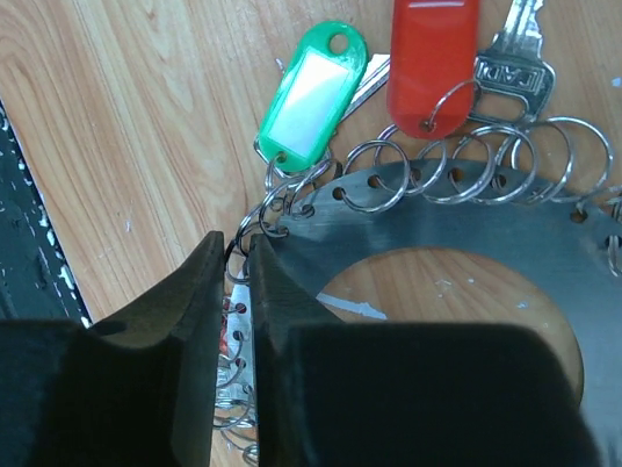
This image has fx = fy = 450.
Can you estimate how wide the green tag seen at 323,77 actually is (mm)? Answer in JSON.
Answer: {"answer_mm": 22}
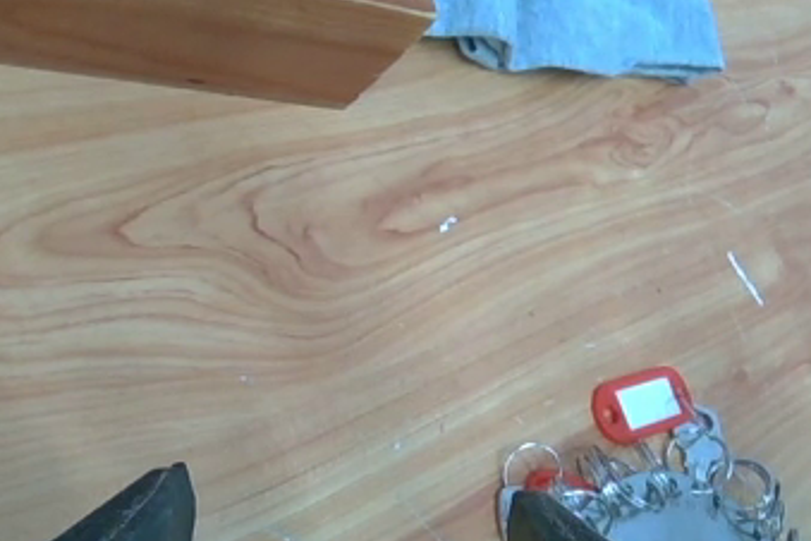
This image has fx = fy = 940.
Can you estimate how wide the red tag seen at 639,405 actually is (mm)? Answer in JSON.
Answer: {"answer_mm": 21}
